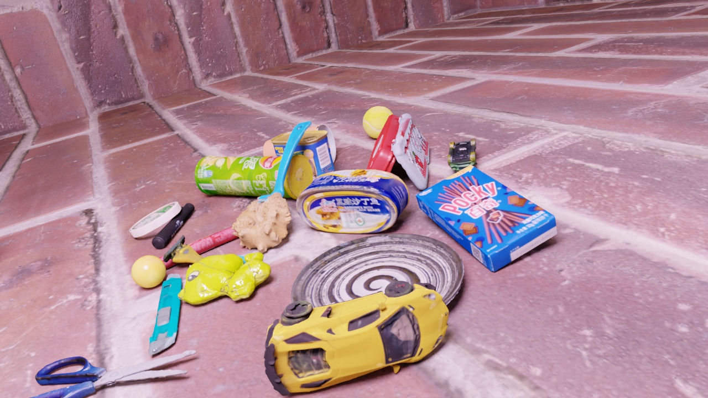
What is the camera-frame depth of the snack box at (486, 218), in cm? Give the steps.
Edges: (416, 195), (557, 232)
Actual span parallel to the image plane ≈ 16.7 cm
Span in pixels = sqrt((557 - 416)^2 + (232 - 195)^2) = 146 px
Focal length ≈ 510 px
Depth = focal length * actual span / span in pixels = 510 * 16.7 / 146 = 58.3 cm
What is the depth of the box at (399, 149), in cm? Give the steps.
Edges: (408, 113), (384, 171)
Actual span parallel to the image plane ≈ 10.1 cm
Span in pixels = sqrt((408 - 384)^2 + (171 - 113)^2) = 63 px
Depth = focal length * actual span / span in pixels = 510 * 10.1 / 63 = 81.8 cm
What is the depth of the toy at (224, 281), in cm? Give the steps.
Edges: (184, 282), (270, 273)
Actual span parallel to the image plane ≈ 10.0 cm
Span in pixels = sqrt((270 - 184)^2 + (282 - 273)^2) = 86 px
Depth = focal length * actual span / span in pixels = 510 * 10.0 / 86 = 59.3 cm
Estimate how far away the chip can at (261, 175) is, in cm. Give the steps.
Edges: (194, 179), (313, 175)
Actual span parallel to the image plane ≈ 20.2 cm
Span in pixels = sqrt((313 - 194)^2 + (179 - 175)^2) = 119 px
Depth = focal length * actual span / span in pixels = 510 * 20.2 / 119 = 86.6 cm
